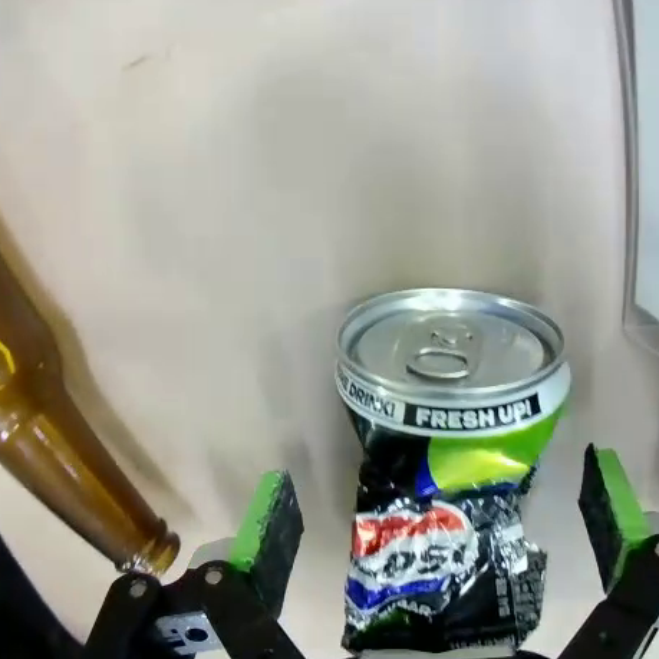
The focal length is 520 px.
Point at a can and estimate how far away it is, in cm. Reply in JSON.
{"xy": [452, 376], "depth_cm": 10.3}
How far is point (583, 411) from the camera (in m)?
0.153
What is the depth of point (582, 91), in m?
0.116
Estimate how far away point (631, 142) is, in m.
0.117
